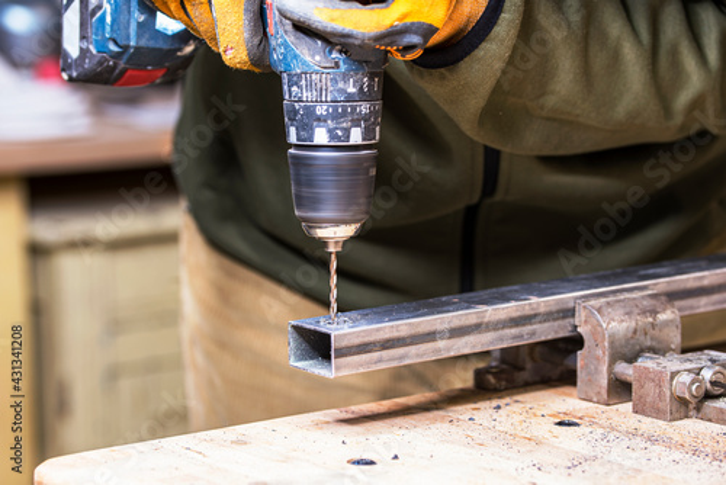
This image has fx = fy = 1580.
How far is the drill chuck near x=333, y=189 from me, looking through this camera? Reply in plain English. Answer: From the lens, the drill chuck near x=333, y=189 is about 0.788 metres away.
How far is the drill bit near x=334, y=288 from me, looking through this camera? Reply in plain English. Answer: From the lens, the drill bit near x=334, y=288 is about 0.833 metres away.
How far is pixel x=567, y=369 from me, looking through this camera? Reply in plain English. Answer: From the lens, pixel x=567, y=369 is about 0.923 metres away.
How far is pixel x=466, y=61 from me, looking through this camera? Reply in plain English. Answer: From the lens, pixel x=466, y=61 is about 0.824 metres away.
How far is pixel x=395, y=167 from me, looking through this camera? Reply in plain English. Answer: From the lens, pixel x=395, y=167 is about 1.041 metres away.
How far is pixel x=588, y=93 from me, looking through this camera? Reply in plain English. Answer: From the lens, pixel x=588, y=93 is about 0.885 metres away.
